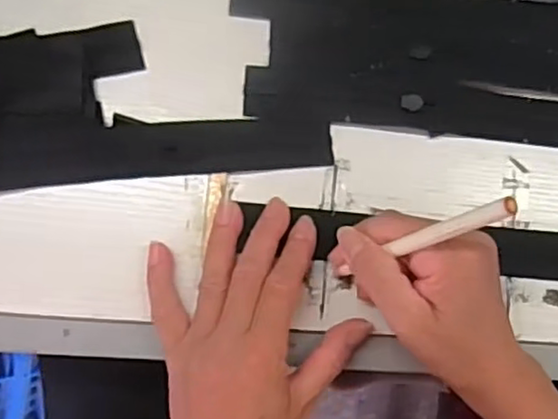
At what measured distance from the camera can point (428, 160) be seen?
0.408m

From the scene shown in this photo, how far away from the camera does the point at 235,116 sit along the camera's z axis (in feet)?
1.351

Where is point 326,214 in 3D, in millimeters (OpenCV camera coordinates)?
(31, 4, 401)

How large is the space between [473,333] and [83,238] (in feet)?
0.742

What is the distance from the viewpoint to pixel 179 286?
0.398 metres

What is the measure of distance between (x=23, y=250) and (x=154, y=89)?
0.391 ft

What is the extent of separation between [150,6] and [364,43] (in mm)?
129

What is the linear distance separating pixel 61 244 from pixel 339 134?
0.568ft

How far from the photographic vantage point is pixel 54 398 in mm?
522

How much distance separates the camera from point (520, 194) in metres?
0.407

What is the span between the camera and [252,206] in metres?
0.404

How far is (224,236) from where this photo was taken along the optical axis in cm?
38.7

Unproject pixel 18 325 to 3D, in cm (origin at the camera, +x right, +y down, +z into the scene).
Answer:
(-14.5, 6.7, 39.8)

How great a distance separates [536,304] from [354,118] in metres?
0.161

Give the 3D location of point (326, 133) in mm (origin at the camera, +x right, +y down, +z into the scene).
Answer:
(31, -45, 408)

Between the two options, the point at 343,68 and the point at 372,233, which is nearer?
the point at 372,233

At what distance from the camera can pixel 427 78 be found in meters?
0.406

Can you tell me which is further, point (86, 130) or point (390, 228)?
point (86, 130)

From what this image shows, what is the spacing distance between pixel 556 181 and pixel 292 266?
17.9cm

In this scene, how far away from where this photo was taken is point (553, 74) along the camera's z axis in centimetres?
41.2
